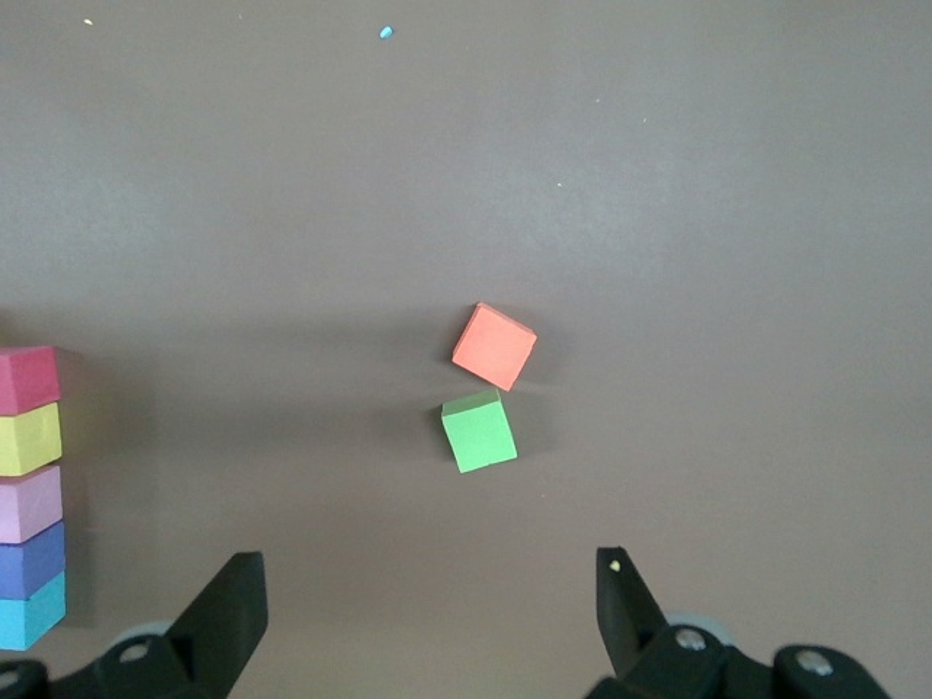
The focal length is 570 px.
Dragging the yellow cube located at (31, 436) to the left in the image: away from the centre or toward the centre?

away from the centre

Which sideways nudge to the pink block located at (31, 498) is the risky one with the green cube located at (476, 428) nearby, left or right from the camera's view?

right

